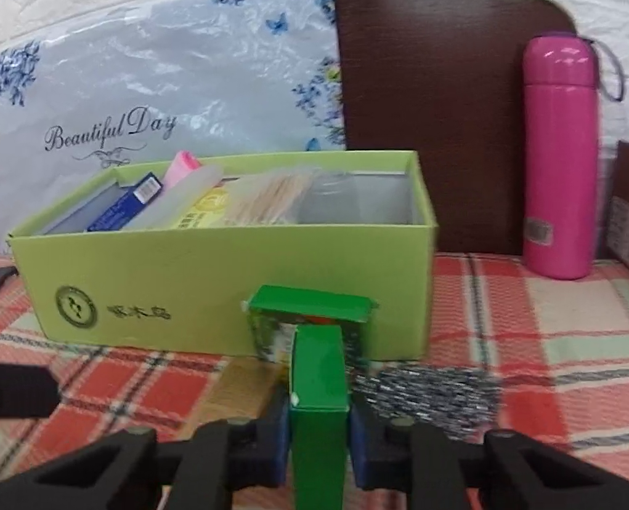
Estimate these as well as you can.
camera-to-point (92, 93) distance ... 41 cm.
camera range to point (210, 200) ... 34 cm.
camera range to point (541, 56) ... 30 cm.
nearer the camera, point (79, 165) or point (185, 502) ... Point (185, 502).
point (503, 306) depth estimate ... 30 cm.
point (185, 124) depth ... 40 cm.
